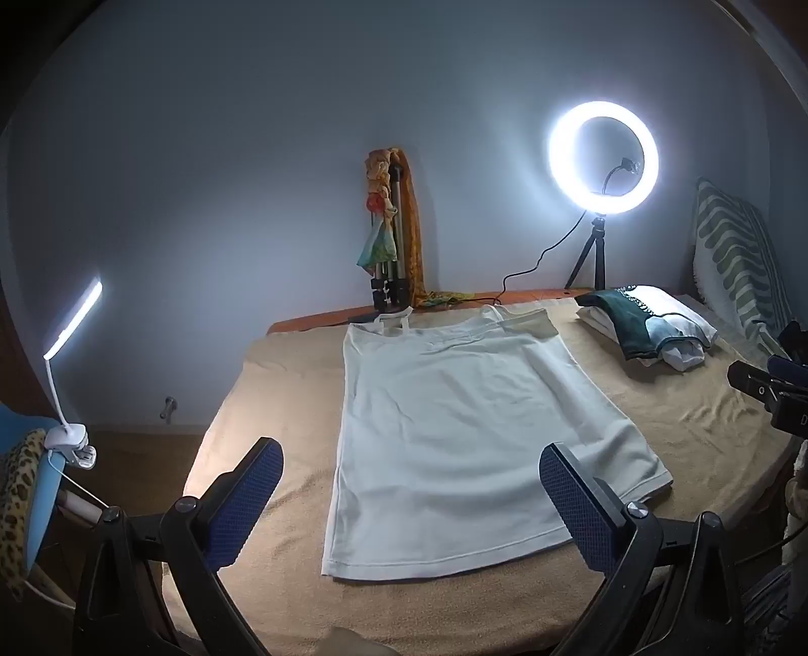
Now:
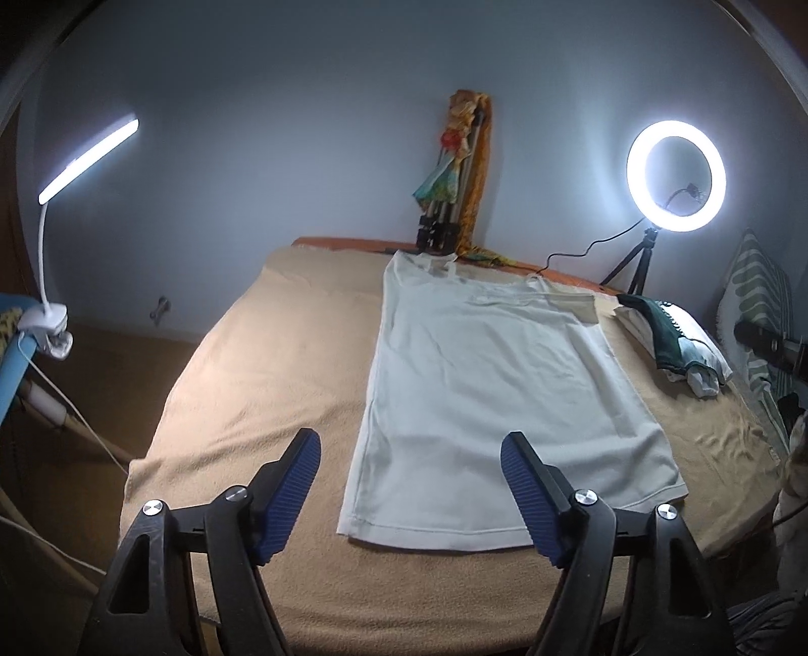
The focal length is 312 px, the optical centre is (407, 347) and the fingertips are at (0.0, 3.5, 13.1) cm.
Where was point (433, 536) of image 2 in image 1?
[399, 568]
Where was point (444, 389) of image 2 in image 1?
[402, 443]
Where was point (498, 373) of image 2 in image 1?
[453, 416]
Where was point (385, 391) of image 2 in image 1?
[350, 455]
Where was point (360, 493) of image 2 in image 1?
[336, 541]
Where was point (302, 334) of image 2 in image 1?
[283, 417]
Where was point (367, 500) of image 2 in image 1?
[343, 547]
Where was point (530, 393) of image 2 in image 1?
[485, 426]
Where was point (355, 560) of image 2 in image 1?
[339, 595]
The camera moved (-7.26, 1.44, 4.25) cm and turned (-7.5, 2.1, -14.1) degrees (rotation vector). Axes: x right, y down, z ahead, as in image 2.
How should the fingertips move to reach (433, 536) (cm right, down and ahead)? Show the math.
In image 1: (399, 568)
Lens distortion: too large to triangulate
Estimated depth ≈ 18.8 cm
Right of the camera ≈ 1.8 cm
Down from the camera ≈ 13.2 cm
Offset = (right, down, depth) − fingertips = (1.8, 13.2, 18.8) − (0.0, 3.5, 13.1) = (1.8, 9.7, 5.7) cm
Between the fingers? no
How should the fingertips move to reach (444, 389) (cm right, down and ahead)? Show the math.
In image 1: (402, 443)
Lens distortion: small
Without the rotation = (402, 443) rotated by (7.5, -2.1, 14.1) degrees = (373, 395)
Shift in x = 373 − 444 = -71 px
Pixels from centre = 373 − 407 = -34 px
Depth = (focal length × move right − pixels from centre × move ahead) / shift = (312 × (-7.26) − (-34) × 4.25) / (-71) = (-2265.12 − (-144.5)) / (-71) = -2120.62 / (-71) = 29.9 cm
Right of the camera = (x − centre x) × depth / focal length = (444 − 407) × 29.9 / 312 = 3.5 cm
Down from the camera = (y − centre y) × depth / focal length = (389 − 347) × 29.9 / 312 = 4.0 cm
Offset = (right, down, depth) − fingertips = (3.5, 4.0, 29.9) − (0.0, 3.5, 13.1) = (3.5, 0.5, 16.8) cm
Between the fingers? no
